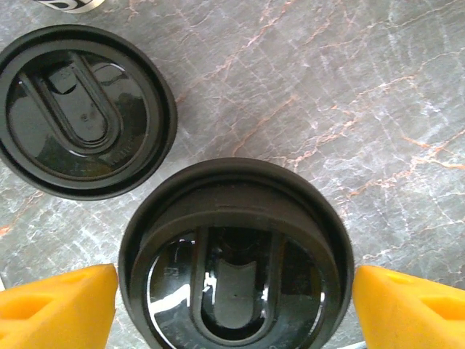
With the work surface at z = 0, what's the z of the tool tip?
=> About 12.2 centimetres
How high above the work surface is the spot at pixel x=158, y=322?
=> About 12.4 centimetres
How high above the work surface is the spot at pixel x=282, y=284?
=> About 12.3 centimetres
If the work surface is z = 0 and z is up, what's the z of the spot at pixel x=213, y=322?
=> About 12.5 centimetres
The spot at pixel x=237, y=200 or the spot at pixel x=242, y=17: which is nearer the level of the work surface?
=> The spot at pixel x=242, y=17
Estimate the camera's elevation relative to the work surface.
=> About 20.7 centimetres
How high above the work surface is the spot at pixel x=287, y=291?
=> About 12.3 centimetres
